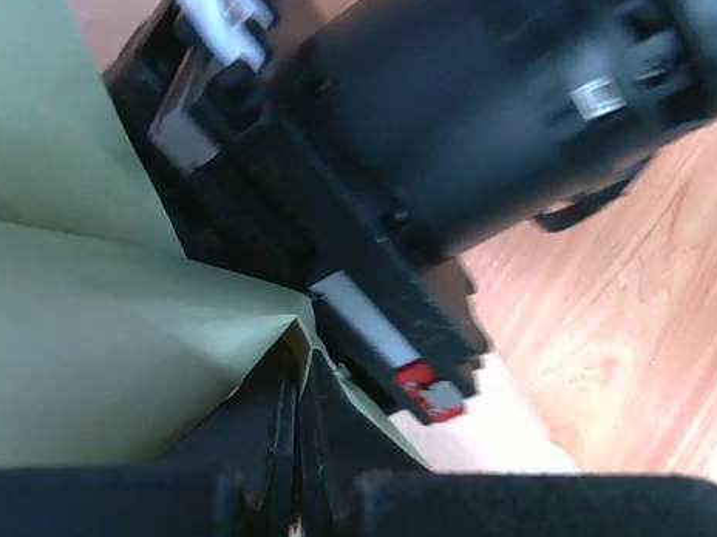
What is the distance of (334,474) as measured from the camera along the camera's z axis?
78mm

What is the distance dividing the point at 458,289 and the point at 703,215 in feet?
0.656

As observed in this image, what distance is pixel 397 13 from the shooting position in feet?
0.388

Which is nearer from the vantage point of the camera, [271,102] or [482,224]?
[271,102]

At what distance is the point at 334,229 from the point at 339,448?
42 millimetres

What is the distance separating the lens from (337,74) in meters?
0.120

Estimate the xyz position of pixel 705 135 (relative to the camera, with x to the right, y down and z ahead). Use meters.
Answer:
(0.145, -0.056, 0.293)

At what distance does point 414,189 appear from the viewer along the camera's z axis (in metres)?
0.123

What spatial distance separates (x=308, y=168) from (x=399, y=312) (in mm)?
35

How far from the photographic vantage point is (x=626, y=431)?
295 mm

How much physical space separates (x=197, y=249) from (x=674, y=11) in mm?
97

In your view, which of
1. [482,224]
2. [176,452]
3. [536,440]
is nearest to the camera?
[176,452]

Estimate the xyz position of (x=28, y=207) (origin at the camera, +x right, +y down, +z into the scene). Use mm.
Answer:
(-71, -13, 137)

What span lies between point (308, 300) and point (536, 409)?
17.8 centimetres

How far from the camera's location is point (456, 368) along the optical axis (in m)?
0.138

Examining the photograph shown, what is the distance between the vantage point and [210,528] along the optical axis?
3.4 centimetres

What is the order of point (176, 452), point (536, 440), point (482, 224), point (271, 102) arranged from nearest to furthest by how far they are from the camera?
point (176, 452) → point (271, 102) → point (482, 224) → point (536, 440)

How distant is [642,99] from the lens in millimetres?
113

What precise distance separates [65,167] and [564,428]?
22.9cm

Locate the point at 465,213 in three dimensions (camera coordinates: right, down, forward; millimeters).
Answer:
(20, -10, 126)

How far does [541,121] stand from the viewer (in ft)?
0.377

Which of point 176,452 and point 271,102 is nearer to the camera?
point 176,452

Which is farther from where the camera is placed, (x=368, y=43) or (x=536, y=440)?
(x=536, y=440)
